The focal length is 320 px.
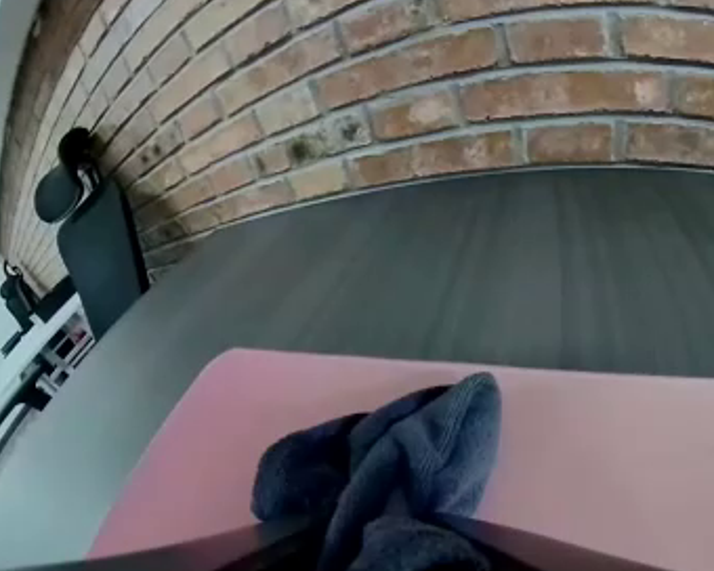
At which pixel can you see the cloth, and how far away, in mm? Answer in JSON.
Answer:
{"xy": [385, 481], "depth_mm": 92}

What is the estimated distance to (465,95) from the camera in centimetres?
35.0

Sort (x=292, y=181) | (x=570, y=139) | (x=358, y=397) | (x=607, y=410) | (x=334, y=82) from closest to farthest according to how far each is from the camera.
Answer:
(x=607, y=410) → (x=358, y=397) → (x=570, y=139) → (x=334, y=82) → (x=292, y=181)

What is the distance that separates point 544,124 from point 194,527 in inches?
19.31

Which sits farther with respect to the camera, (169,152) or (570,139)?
(169,152)

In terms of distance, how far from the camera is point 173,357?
30.9 centimetres

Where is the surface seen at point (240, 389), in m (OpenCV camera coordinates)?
(-0.089, 0.075, 0.224)

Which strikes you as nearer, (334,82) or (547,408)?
(547,408)

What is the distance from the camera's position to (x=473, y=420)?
11.2 cm

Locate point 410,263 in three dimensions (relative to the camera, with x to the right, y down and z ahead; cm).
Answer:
(4.7, -2.0, 27.9)

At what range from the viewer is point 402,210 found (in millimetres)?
378

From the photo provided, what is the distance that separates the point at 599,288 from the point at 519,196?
167 millimetres

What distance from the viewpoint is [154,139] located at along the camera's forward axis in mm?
602

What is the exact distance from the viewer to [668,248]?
178 mm

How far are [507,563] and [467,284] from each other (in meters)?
0.194

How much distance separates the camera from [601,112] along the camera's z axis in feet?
0.935

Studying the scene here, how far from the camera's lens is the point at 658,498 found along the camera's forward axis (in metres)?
0.074

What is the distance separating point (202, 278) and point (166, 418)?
27.4cm
